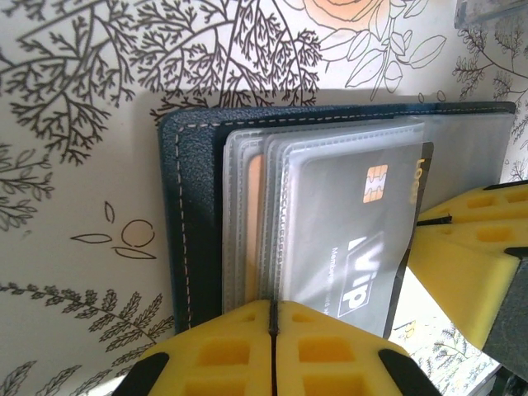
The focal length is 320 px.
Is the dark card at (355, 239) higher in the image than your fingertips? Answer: Yes
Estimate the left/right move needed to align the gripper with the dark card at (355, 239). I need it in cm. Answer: Right by 2.6 cm
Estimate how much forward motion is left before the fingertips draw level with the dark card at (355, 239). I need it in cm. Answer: About 1.6 cm
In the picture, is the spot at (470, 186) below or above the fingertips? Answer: Above
